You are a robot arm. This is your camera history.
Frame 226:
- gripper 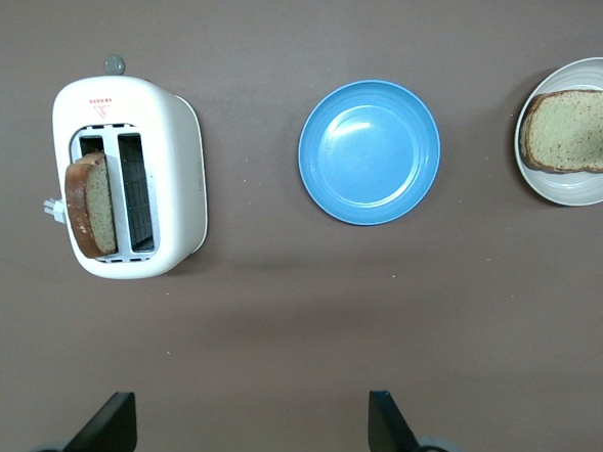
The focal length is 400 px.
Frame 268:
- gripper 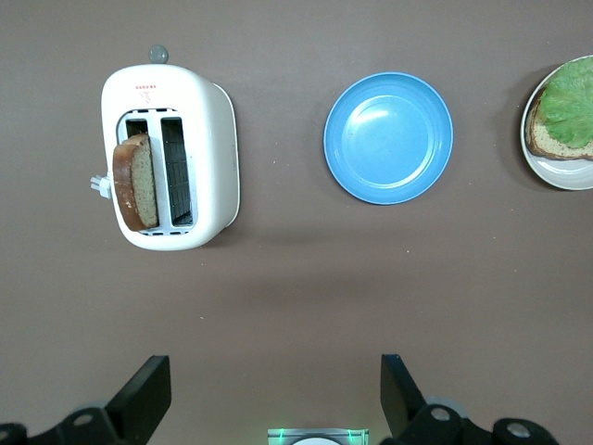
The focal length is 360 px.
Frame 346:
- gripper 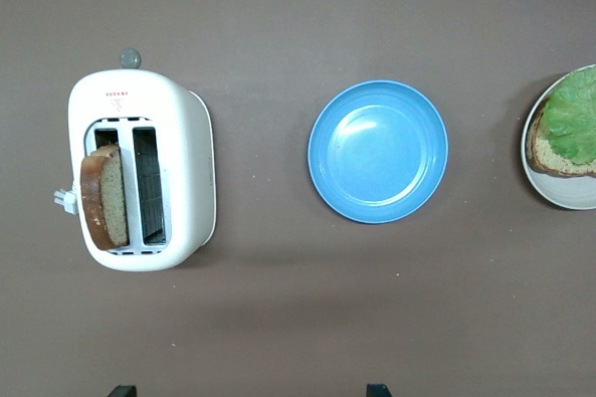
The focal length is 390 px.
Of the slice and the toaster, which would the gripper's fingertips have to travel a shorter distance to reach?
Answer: The slice
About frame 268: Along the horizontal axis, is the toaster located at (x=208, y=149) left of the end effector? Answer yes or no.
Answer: Yes
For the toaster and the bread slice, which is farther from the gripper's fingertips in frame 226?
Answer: The toaster
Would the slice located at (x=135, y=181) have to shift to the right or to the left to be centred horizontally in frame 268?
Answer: Right
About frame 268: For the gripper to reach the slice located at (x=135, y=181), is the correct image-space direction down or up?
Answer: Up
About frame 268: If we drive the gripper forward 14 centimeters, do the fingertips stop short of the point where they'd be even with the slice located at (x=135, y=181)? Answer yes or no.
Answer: Yes
